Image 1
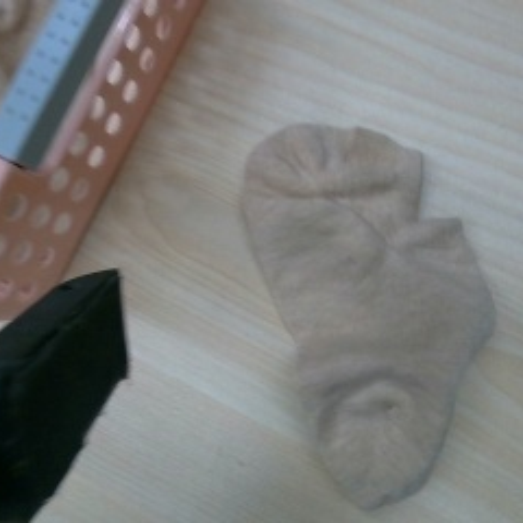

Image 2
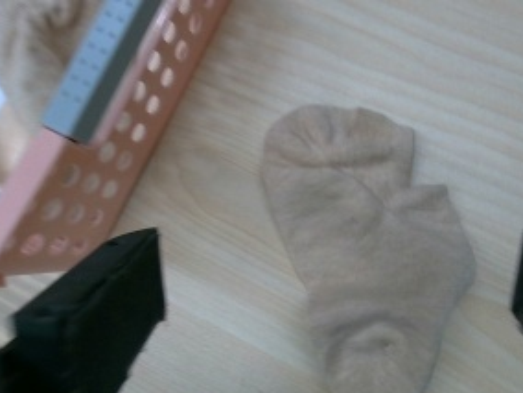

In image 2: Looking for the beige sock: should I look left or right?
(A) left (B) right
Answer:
(B)
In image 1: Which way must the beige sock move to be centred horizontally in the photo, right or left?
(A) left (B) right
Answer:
(A)
